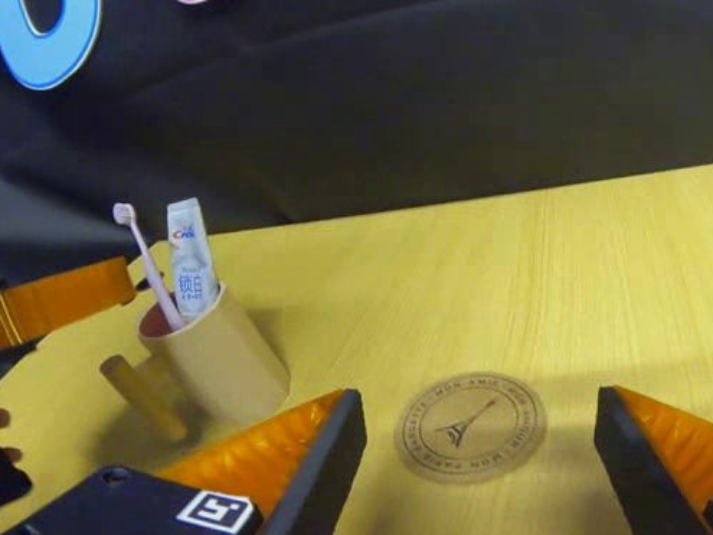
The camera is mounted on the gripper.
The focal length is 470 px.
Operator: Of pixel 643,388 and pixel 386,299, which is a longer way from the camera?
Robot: pixel 386,299
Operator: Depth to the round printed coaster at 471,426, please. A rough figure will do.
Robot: ~24 centimeters
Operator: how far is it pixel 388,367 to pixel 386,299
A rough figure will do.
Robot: ~9 centimeters
